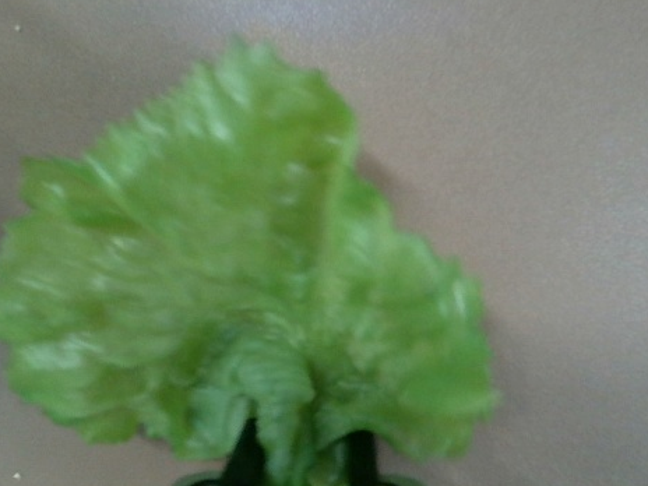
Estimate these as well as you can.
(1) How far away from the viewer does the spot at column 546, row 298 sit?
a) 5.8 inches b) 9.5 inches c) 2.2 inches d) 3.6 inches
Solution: a
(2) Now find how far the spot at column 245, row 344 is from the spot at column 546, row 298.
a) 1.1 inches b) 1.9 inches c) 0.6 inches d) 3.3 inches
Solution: d
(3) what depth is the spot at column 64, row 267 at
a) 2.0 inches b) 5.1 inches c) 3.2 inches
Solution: b
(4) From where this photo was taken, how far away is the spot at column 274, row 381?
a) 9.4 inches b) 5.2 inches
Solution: b
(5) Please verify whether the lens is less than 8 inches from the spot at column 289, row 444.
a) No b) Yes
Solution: b
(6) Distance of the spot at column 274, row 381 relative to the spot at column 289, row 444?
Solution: 0.6 inches
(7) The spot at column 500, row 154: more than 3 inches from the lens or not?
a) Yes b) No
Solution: a
